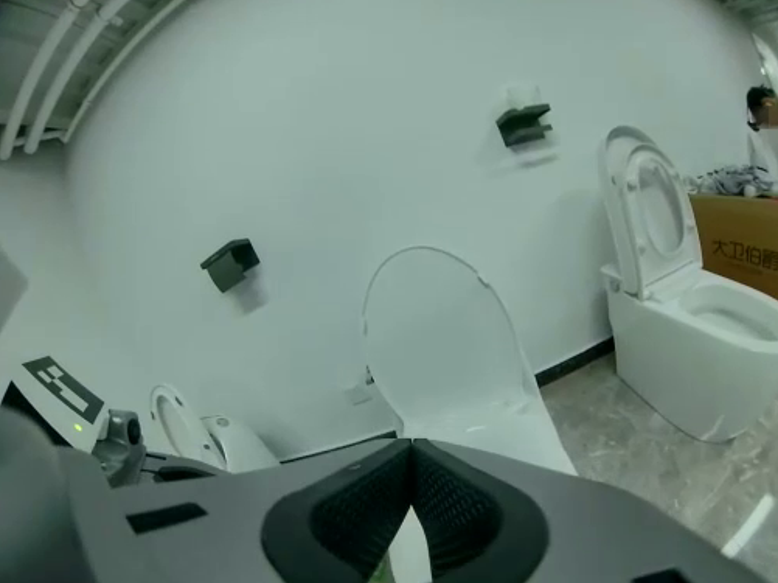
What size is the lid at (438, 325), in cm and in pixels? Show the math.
Actual size: about 39.8 cm
Edges: (424, 248), (455, 411)
Size in pixels = sqrt((455 - 424)^2 + (411 - 248)^2) = 166 px
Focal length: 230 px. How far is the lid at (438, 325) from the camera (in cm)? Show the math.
Depth = focal length * actual size / size in pixels = 230 * 39.8 / 166 = 55.1 cm
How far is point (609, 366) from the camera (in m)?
0.915
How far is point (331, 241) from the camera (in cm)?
75.4
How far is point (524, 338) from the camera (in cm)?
92.8
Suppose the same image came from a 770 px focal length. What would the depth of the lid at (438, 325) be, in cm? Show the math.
Depth = focal length * actual size / size in pixels = 770 * 39.8 / 166 = 184.6 cm
